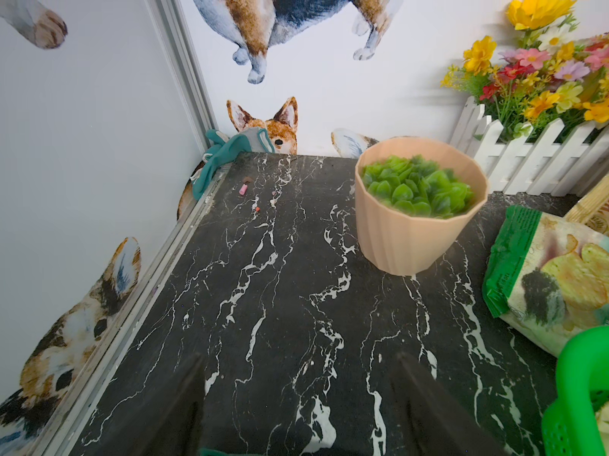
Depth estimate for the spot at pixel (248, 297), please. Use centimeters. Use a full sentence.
The spot at pixel (248, 297) appears at a camera distance of 33.7 centimeters.
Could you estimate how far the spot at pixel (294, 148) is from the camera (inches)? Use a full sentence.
Looking through the camera, the spot at pixel (294, 148) is about 21.7 inches away.
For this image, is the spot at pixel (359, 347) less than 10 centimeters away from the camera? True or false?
False.
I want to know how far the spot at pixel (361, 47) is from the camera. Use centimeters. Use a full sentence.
The distance from the camera to the spot at pixel (361, 47) is 40.2 centimeters.
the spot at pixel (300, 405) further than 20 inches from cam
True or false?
False.
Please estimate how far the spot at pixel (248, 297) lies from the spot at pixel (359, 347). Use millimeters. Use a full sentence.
The estimated distance from the spot at pixel (359, 347) to the spot at pixel (248, 297) is 148 millimeters.
